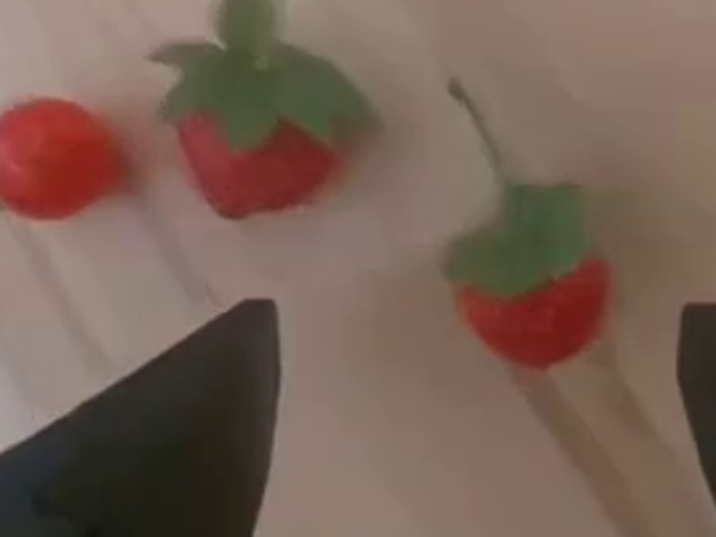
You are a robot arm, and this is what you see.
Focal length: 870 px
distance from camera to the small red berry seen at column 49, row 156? Around 166 millimeters
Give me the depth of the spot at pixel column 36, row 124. Around 167 millimeters
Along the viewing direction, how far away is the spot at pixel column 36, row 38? Around 182 millimeters
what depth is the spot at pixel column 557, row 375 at Around 164 millimeters
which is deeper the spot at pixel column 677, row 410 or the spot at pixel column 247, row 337 The spot at pixel column 677, row 410
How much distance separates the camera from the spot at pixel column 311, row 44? Around 165 millimeters
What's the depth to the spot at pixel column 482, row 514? Around 174 millimeters
